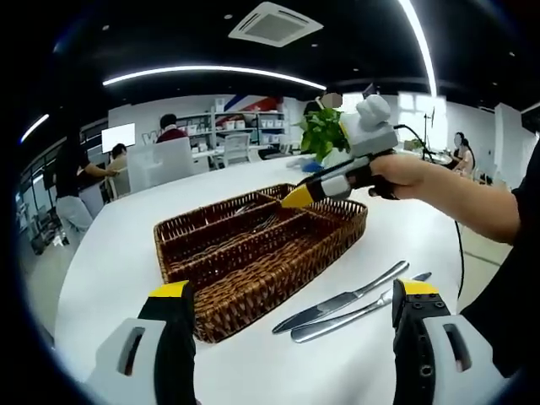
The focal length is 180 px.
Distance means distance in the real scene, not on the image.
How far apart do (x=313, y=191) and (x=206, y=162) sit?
2.606 m

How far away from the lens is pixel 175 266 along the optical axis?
0.239 meters

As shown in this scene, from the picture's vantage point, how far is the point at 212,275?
0.213 meters

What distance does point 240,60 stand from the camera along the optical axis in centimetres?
258.4

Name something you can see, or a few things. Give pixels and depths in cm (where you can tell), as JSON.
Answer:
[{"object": "brown wicker basket", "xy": [245, 291], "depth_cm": 15.1}, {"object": "potted green plant", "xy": [326, 135], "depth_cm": 67.2}, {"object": "white table", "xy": [110, 279]}]

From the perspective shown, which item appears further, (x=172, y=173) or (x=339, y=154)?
(x=172, y=173)

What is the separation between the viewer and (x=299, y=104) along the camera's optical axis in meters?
5.030

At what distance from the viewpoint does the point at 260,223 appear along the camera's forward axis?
1.180 feet

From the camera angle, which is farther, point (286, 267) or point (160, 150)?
point (160, 150)

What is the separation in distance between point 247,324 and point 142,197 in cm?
80.9

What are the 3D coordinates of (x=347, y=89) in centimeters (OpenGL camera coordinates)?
(164.4, 325.1, -389.9)

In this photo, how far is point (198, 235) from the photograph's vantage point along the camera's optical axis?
274 millimetres

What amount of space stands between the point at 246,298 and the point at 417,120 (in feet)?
16.444

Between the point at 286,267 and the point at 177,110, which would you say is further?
the point at 177,110

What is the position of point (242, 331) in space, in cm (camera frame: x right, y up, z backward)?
(-4.9, -13.4, -15.6)

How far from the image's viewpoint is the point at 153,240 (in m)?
0.315

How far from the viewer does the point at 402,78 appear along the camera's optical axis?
2662 mm

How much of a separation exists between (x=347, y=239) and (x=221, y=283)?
203 mm
